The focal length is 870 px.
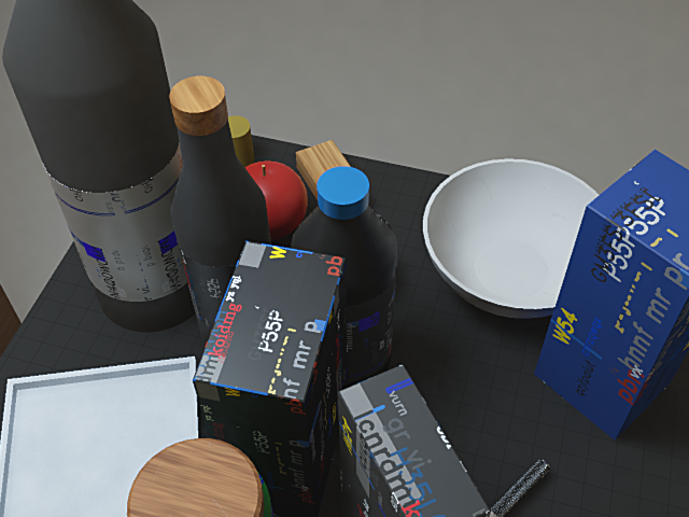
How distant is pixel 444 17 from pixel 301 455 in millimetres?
1885

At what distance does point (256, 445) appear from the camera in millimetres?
491

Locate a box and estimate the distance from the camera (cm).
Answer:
(640, 288), 49.1 cm

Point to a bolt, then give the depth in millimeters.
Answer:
[520,489], 565 millimeters

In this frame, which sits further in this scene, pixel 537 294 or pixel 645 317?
pixel 537 294

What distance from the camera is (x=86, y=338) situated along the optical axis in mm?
656

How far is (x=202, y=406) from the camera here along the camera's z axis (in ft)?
1.535

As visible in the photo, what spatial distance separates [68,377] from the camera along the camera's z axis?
0.622 m

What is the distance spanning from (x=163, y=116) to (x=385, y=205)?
0.256 meters

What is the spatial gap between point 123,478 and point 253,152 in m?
0.307

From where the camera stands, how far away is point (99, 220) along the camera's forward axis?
557 mm

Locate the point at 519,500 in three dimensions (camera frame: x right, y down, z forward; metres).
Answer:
(0.114, 0.158, 0.568)

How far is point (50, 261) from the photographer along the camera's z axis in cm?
173.7

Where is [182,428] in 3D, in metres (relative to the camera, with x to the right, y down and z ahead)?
(-0.112, 0.117, 0.606)

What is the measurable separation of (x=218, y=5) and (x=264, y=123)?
0.461 m

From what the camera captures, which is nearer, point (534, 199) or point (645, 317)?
point (645, 317)

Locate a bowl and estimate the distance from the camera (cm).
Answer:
(506, 234), 70.7 cm

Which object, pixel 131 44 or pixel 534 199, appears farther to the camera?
pixel 534 199

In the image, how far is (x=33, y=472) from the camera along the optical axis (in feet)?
1.925

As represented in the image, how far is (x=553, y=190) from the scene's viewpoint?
69.4cm
